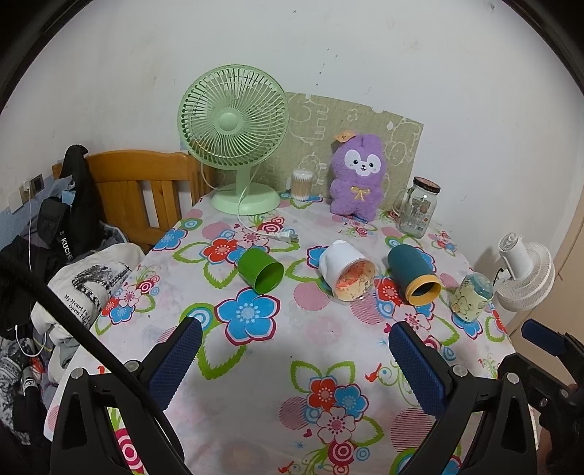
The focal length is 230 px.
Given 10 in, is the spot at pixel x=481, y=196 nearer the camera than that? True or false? False.
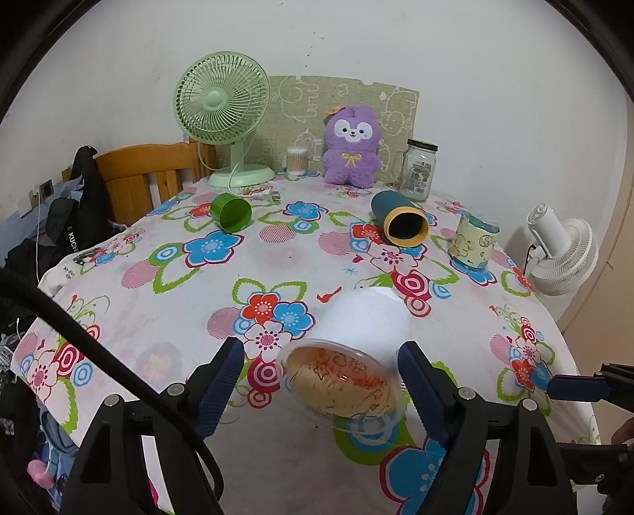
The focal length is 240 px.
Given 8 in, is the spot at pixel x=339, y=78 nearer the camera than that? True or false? False.
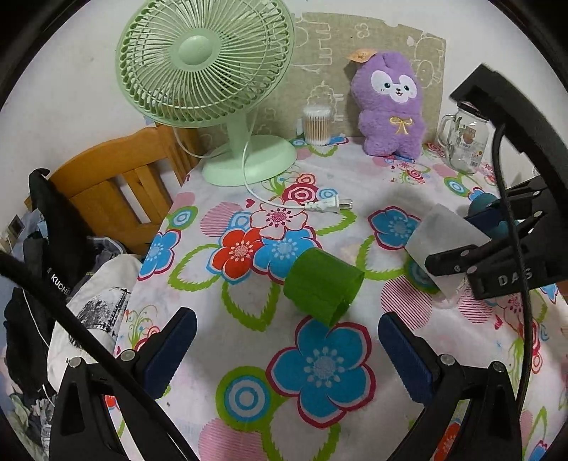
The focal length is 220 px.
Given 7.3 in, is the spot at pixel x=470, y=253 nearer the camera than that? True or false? True.
